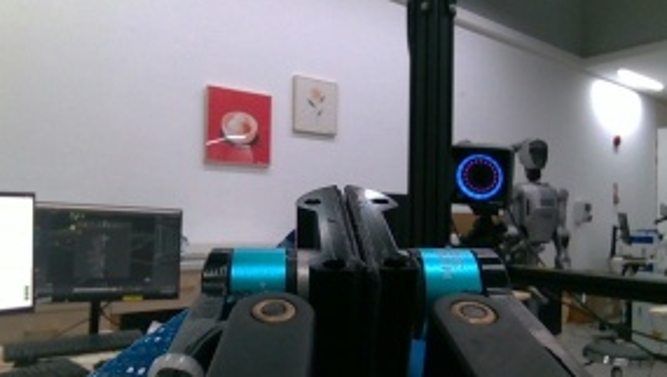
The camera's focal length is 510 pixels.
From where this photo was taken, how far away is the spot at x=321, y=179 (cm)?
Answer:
376.3 cm from the camera.
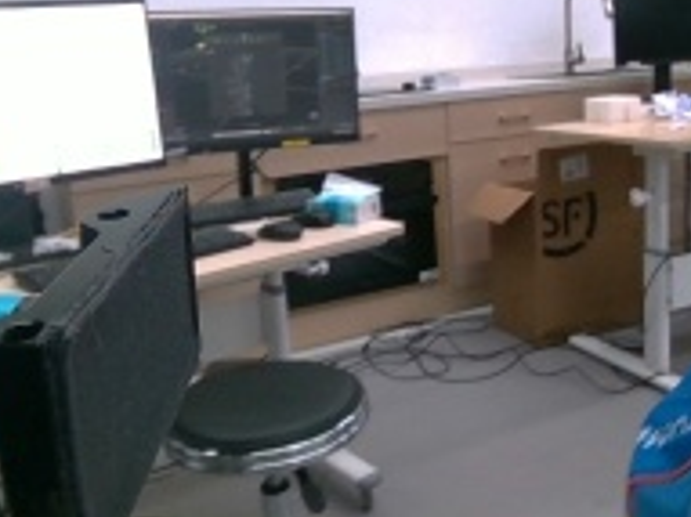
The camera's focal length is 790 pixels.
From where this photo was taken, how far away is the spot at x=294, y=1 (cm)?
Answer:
306.1 cm from the camera.
